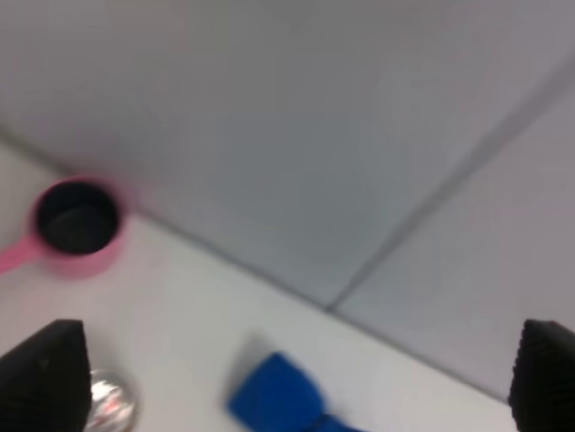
If I'm looking through this camera, how far away is the spot at pixel 243,353? Reply in plain English. 560 millimetres or so.
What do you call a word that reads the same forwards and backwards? A palindrome
Who's farther from the camera here, the spot at pixel 330,382 or the spot at pixel 351,147? Reply in plain English. Farther: the spot at pixel 330,382
Work out how far the wall at 272,106 is from the camera's viewpoint. Reply in plain English. It's 375 millimetres away.
For the spot at pixel 316,186 and the spot at pixel 92,164, whose distance to the camera is larger? Reply in plain English. the spot at pixel 92,164
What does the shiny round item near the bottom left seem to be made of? It looks like it's made of metal.
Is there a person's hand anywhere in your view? No, I don't see a hand in view.
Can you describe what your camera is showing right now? I see a white surface next to plain, pale grey walls that meet in a corner, and the whole view is tilted and blurry. A pink cup-like item with a handle and a dark inside sits on the left, with a shiny round metallic item and a blue object nearer the bottom. Dark shapes, probably my gripper's fingers, show at the lower left and right edges.
